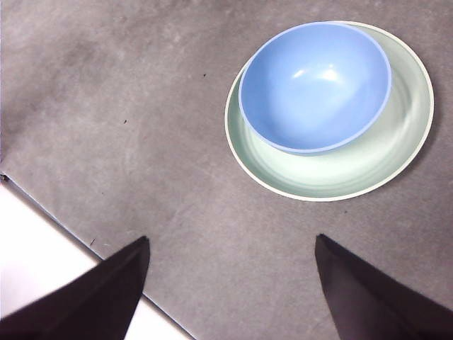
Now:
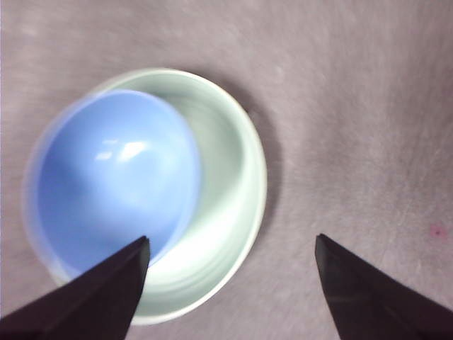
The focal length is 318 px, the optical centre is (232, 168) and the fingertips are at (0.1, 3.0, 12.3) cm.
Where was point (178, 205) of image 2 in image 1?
[343, 130]
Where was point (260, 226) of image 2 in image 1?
[405, 167]
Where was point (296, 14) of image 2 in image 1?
out of view
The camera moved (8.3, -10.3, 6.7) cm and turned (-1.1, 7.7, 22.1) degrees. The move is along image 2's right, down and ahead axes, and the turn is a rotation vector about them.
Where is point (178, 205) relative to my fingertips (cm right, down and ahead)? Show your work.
Match in image 1: (343, 130)
Lens distortion: small
With the camera's turn undone = (343, 130) rotated by (1.1, -7.7, -22.1) degrees = (276, 95)
Parallax in y = 95 - 205 = -110 px
Pixels from centre = 95 - 168 = -73 px
Depth = (focal length · move down - pixels from centre · move ahead) / parallax = (318 · (-10.3) - (-73) · 6.7) / (-110) = (-3275.4 - (-489.1)) / (-110) = -2786.3 / (-110) = 25.3 cm
Right of the camera = (x - centre x) · depth / focal length = (178 - 232) · 25.3 / 318 = -4.3 cm
Down from the camera = (y - centre y) · depth / focal length = (205 - 168) · 25.3 / 318 = 2.9 cm
From the fingertips = (right, down, depth) - fingertips = (-4.3, 2.9, 25.3) - (0.1, 3.0, 12.3) = (-4.4, -0.1, 13.0) cm
Between the fingers? no
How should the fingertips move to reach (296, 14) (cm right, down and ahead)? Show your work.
Match in image 1: out of view, so can't triangulate
Depth by eye ≈ 27.4 cm
Right of the camera = (x - centre x) · depth / focal length = (296 - 232) · 27.4 / 318 = 5.5 cm
Down from the camera = (y - centre y) · depth / focal length = (14 - 168) · 27.4 / 318 = -13.3 cm
From the fingertips = (right, down, depth) - fingertips = (5.5, -13.3, 27.4) - (0.1, 3.0, 12.3) = (5.4, -16.3, 15.1) cm
Between the fingers? no
